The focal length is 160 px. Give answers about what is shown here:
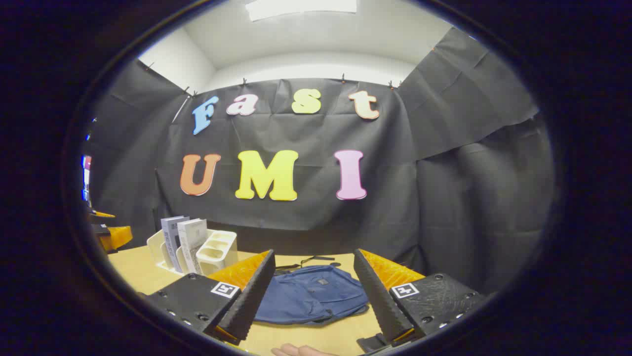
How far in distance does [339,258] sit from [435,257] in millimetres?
539

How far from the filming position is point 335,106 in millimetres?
959

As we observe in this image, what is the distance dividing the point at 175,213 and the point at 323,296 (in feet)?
3.554

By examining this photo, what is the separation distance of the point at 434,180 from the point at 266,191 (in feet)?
2.977

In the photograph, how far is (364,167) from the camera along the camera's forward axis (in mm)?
841

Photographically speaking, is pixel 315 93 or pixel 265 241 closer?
pixel 265 241

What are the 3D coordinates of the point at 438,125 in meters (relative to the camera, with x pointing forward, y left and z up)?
(0.587, -0.661, 0.405)

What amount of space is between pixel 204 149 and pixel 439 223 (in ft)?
4.896

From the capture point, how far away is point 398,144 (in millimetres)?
842

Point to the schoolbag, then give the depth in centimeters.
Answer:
(314, 294), 34.4 centimeters

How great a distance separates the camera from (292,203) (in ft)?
2.794

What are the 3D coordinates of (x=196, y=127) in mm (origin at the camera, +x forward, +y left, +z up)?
(899, 882, 565)

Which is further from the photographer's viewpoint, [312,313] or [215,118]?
[215,118]

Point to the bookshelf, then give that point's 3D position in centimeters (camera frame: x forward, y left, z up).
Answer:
(217,252), at (45.7, 33.2, -23.3)

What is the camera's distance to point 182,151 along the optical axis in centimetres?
87.4

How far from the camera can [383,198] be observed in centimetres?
84.5

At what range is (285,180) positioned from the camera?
86.7 centimetres

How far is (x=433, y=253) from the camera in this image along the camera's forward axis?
24.43 inches

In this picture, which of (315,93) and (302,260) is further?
(315,93)
